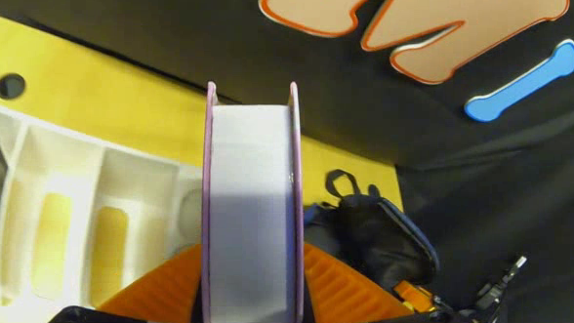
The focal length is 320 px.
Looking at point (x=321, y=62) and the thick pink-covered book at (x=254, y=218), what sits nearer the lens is the thick pink-covered book at (x=254, y=218).
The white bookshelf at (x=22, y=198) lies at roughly 0.322 m from the camera.
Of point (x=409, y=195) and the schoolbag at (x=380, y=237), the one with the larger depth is point (x=409, y=195).
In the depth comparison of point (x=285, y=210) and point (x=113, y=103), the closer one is point (x=285, y=210).
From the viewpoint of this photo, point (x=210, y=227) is 0.101 m away.
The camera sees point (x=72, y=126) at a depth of 0.416 m.
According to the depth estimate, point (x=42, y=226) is 0.332 m from the camera.
